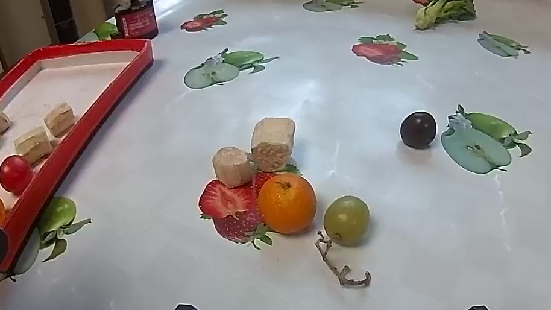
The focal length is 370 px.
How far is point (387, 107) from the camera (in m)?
0.314
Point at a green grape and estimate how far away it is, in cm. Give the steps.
Position in the image: (348, 216)
Endpoints: (334, 240), (360, 200)
Span in the image = sqrt((360 - 334)**2 + (240 - 200)**2) = 48 px
True span ~ 2.7 cm
Distance = focal length * true span / span in the image = 370 * 2.7 / 48 = 20.8 cm
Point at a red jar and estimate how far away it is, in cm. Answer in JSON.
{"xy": [134, 15], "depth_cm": 39.6}
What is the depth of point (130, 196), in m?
0.236
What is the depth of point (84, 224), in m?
0.218
